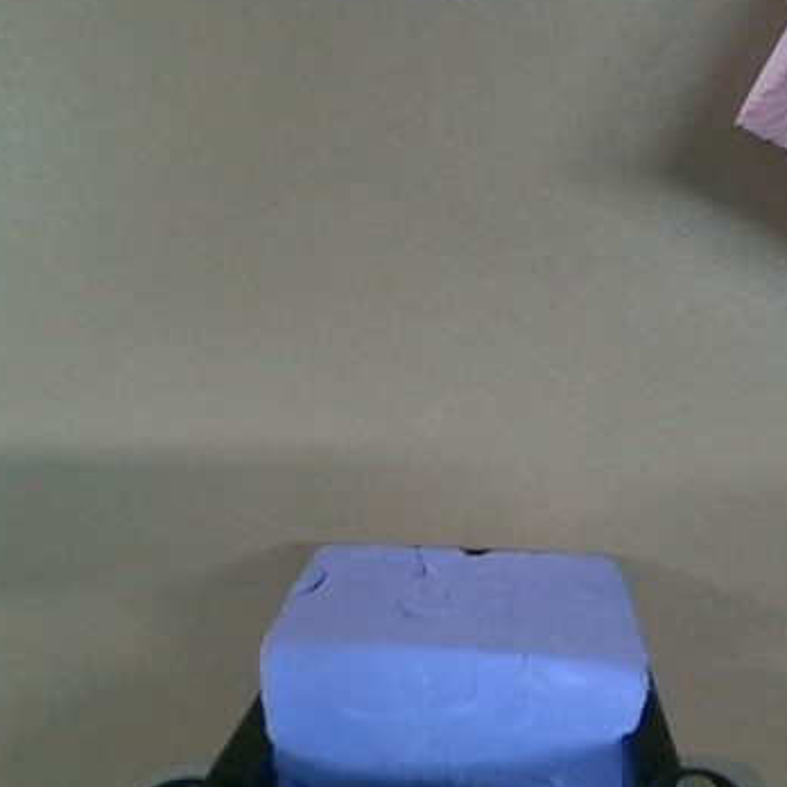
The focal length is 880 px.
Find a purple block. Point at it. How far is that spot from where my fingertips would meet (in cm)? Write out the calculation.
Where the fingertips would meet: pixel (461, 704), depth ≈ 16.4 cm
Purple block: pixel (455, 697), depth ≈ 12.9 cm
Ahead = object depth − fingertip depth = 12.9 − 16.4 = -3.5 cm
Right of the fingertips ≈ 0.1 cm
Down from the fingertips ≈ -1.4 cm
Distance = √(ahead² + right² + down²) = √((-3.5)² + 0.1² + (-1.4)²) = 3.8 cm
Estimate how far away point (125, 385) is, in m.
0.20
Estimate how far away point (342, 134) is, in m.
0.19
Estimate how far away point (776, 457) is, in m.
0.19
